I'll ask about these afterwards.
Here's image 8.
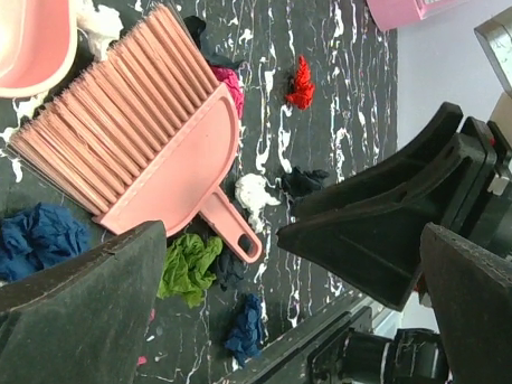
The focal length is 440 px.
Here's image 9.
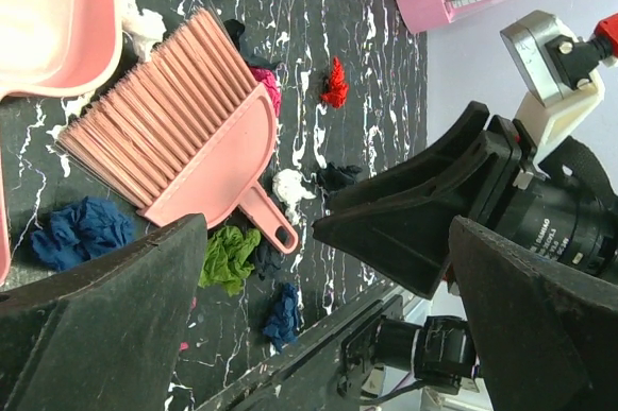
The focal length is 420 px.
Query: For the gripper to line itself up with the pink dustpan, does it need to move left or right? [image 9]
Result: left
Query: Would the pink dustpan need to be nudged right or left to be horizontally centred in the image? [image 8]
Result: right
